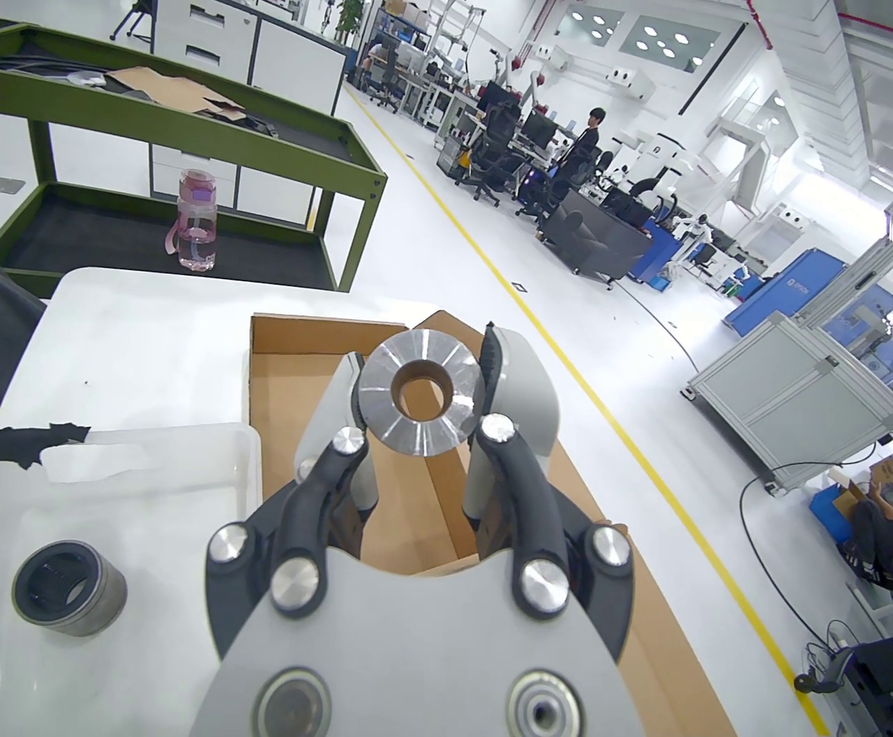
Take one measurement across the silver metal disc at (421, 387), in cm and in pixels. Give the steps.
Actual size ≈ 4.3 cm
Edge pixels: (421, 329), (421, 456)
Size in pixels = 456 - 329 = 127 px
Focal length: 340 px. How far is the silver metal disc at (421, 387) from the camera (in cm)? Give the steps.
Depth = focal length * actual size / size in pixels = 340 * 4.3 / 127 = 11.5 cm
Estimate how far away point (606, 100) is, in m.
4.96
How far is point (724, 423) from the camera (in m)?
2.46
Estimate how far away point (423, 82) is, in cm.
499.5
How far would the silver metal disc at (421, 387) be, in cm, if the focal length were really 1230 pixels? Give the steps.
Depth = focal length * actual size / size in pixels = 1230 * 4.3 / 127 = 41.6 cm
